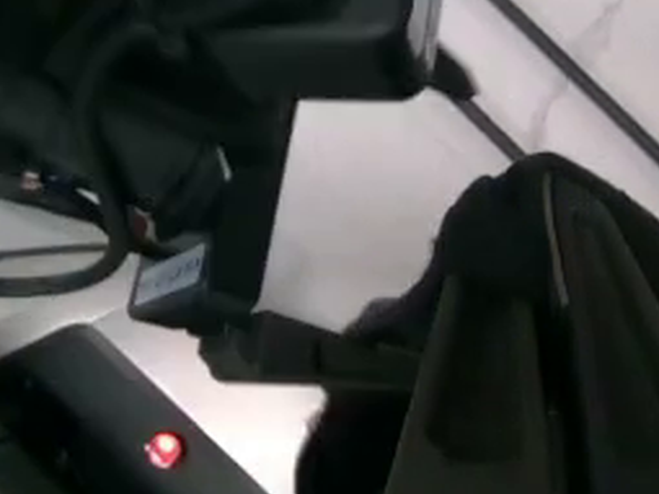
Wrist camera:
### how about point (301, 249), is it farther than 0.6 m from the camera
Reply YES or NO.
YES

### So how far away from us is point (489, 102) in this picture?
1.060 m

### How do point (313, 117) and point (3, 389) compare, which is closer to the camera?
Point (3, 389)

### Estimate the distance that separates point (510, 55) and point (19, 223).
0.626 m

